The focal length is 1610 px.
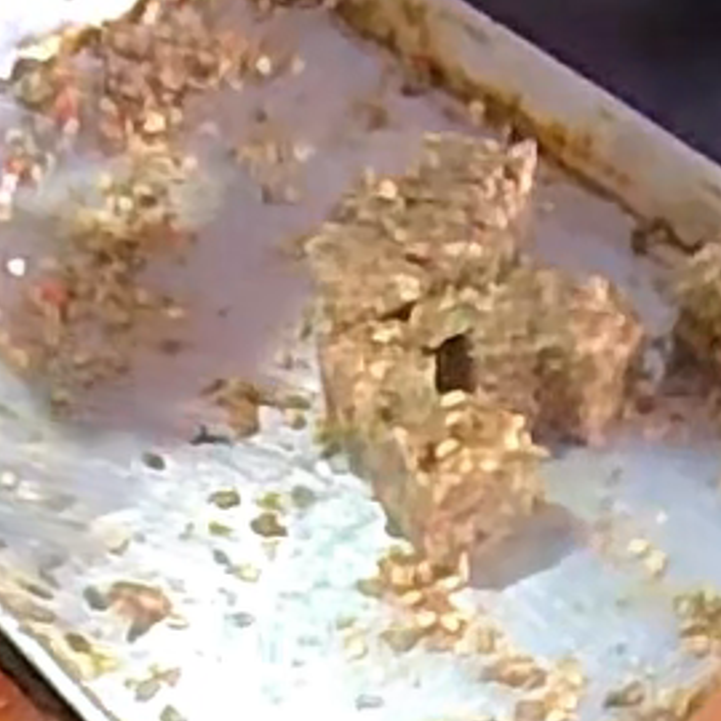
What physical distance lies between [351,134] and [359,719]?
0.357m

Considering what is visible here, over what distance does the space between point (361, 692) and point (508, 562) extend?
0.091 m

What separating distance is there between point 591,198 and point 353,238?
0.159 meters

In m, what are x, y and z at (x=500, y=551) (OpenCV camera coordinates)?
(0.061, 0.083, 0.694)

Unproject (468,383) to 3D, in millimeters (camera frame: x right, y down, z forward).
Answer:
(47, 10, 708)

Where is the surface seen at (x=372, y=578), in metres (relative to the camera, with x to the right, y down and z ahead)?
(0.005, 0.094, 0.688)

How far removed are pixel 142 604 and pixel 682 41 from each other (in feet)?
1.527

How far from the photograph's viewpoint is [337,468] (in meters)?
0.731

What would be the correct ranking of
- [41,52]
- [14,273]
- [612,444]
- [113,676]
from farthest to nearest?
[41,52] → [14,273] → [612,444] → [113,676]

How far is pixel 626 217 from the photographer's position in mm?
833

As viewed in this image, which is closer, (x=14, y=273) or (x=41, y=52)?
(x=14, y=273)

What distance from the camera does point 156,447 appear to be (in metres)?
0.740

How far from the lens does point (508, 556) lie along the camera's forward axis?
69.5 cm

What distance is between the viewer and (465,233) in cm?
75.2

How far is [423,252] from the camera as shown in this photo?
740mm

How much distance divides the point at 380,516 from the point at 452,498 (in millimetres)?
57

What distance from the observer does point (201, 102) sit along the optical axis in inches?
35.20

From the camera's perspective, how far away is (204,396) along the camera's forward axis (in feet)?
2.501

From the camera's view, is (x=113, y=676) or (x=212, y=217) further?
(x=212, y=217)

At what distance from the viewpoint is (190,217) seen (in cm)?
84.2

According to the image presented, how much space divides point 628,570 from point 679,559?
0.073ft

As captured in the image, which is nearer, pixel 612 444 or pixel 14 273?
pixel 612 444

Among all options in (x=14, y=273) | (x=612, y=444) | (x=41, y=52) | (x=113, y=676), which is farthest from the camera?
(x=41, y=52)
